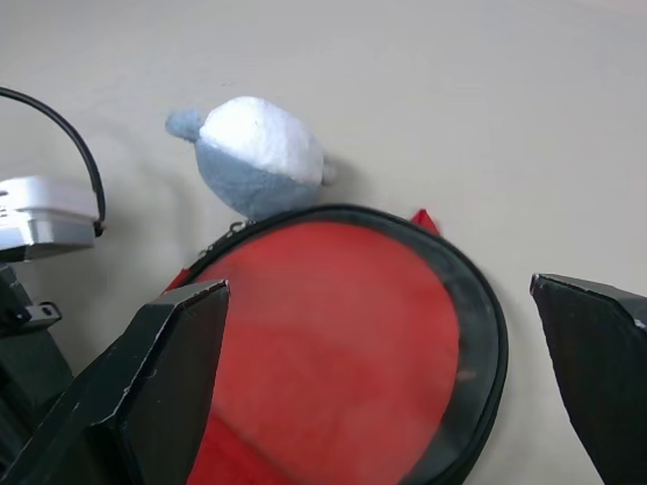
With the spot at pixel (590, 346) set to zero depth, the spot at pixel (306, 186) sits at 20.2 centimetres.
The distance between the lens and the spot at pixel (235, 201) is 27.9 centimetres.
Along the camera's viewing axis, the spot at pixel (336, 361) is 22.1 centimetres out.
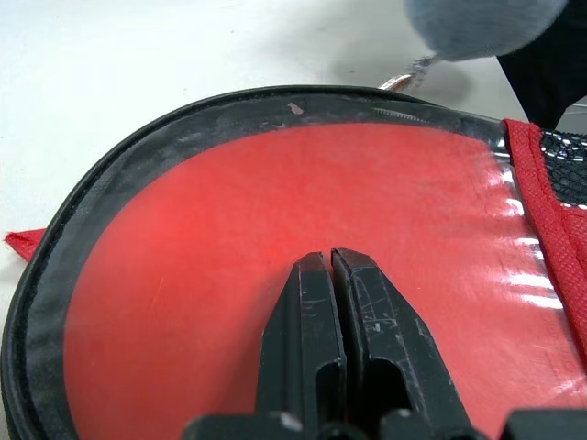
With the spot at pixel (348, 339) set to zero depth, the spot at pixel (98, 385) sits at 2.1 centimetres.
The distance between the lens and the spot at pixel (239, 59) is 21.5 centimetres.
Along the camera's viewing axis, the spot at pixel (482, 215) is 12.5 centimetres out.
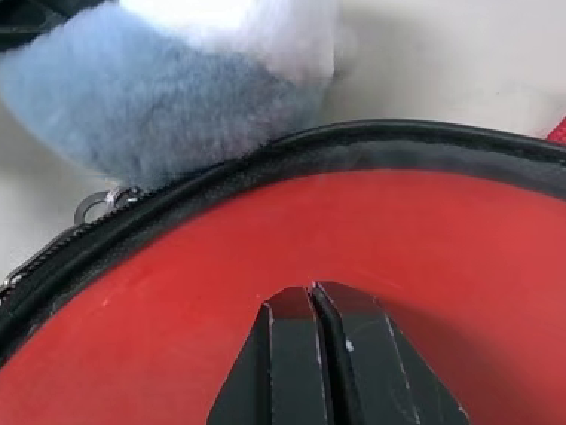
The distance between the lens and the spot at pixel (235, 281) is 10.8 centimetres.
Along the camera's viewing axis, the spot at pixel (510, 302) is 10.2 centimetres out.
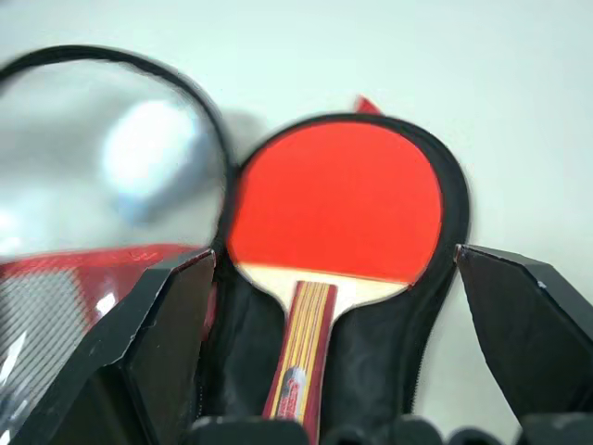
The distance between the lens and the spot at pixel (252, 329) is 20.8 centimetres.
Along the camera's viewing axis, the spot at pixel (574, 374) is 6.3 centimetres out.
